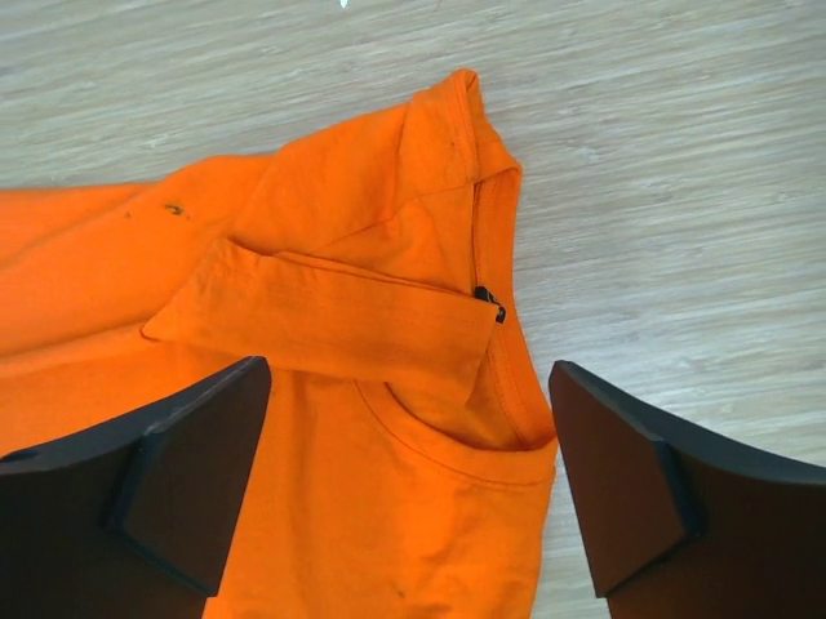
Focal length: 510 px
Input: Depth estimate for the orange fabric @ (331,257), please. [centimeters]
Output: About 27.4 cm.
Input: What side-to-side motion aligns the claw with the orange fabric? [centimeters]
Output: Left by 4.3 cm.
